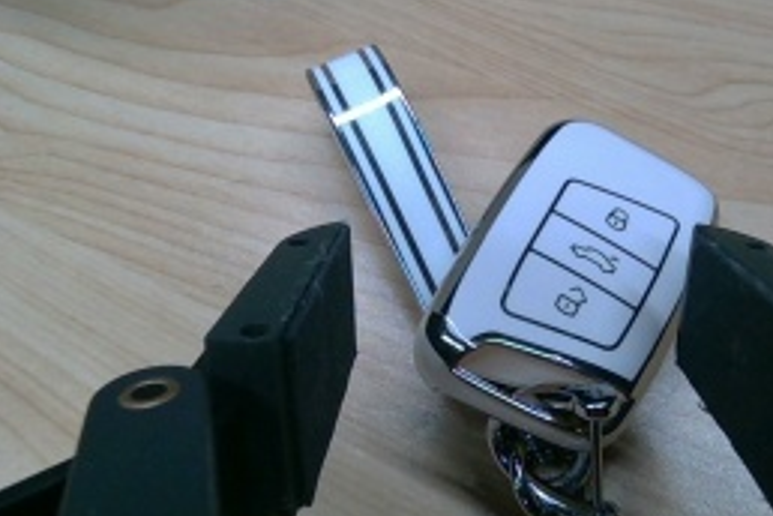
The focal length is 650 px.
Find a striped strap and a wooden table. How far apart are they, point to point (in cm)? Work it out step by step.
Striped strap: at (379, 163), depth ≈ 13.2 cm
Wooden table: at (58, 118), depth ≈ 16.8 cm
Offset in the image plane ≈ 9.0 cm
Depth offset = 16.8 - 13.2 = 3.6 cm
Distance = √(offset in the image plane² + depth offset²) = √(9.0² + 3.6²) = 9.7 cm
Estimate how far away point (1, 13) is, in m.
0.193
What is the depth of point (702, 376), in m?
0.096
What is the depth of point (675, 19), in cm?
18.0
